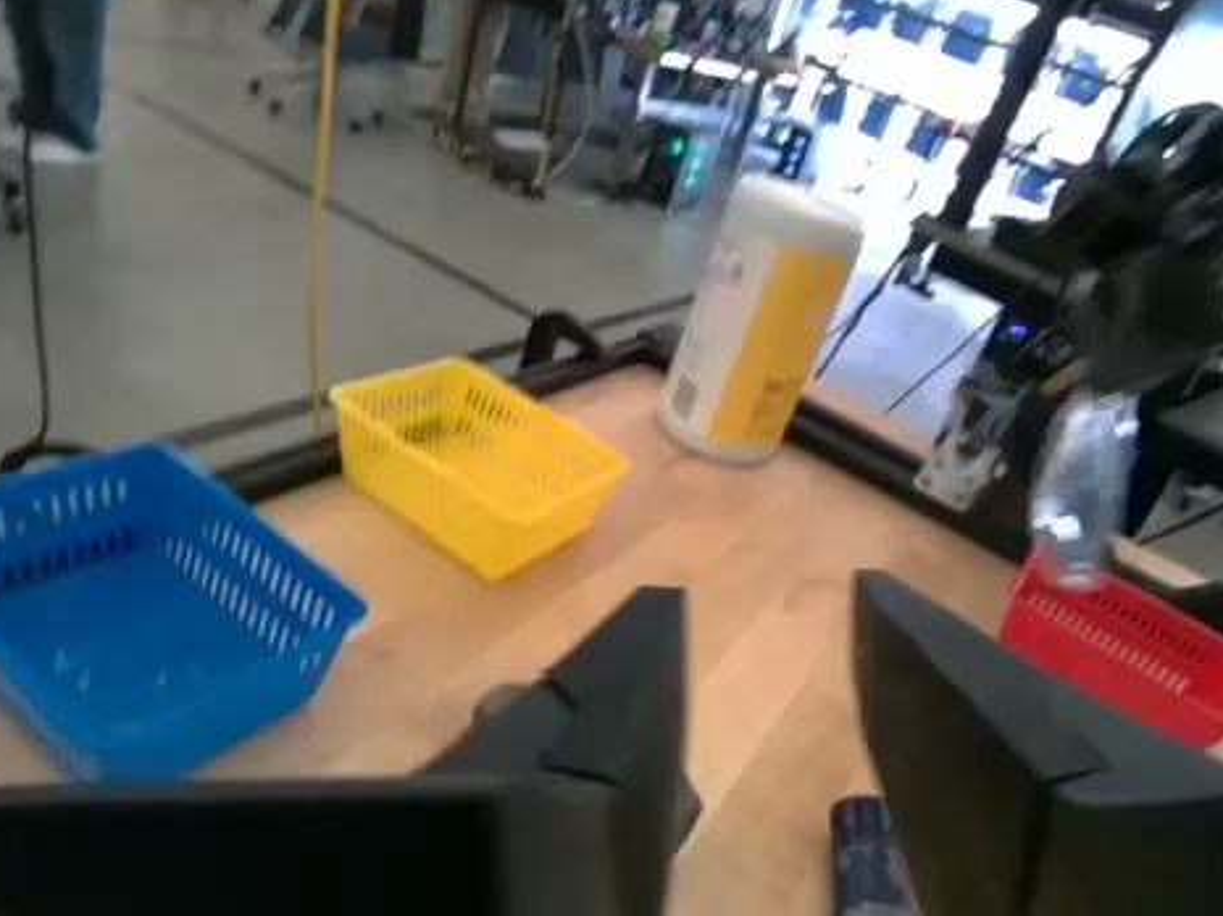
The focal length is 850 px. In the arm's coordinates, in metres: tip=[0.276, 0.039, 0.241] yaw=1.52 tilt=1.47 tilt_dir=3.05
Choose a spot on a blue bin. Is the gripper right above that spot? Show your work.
Blue bin: at (138, 614)
Going straight down, the gripper lands: below the picture
Offset right in the picture ≈ -0.184 m
Offset up in the picture ≈ 0.220 m
Picture right, in the arm's axes = (cos(yaw), sin(yaw)) = (cos(1.52), sin(1.52)) = (0.051, 0.999)
Picture up, in the arm's axes = (-sin(yaw), cos(yaw)) = (-0.999, 0.051)
Move = offset right · picture right + offset up · picture up = -0.184 · (0.051, 0.999) + 0.220 · (-0.999, 0.051) = (-0.229, -0.173) m
Goal = tip + move = (0.276, 0.039) + (-0.229, -0.173) = (0.047, -0.134) m
Length of the move = √((-0.229)² + (-0.173)²) = 0.287 m
Lined up (within 0.02 m)? 0.287 ≥ 0.02, so no
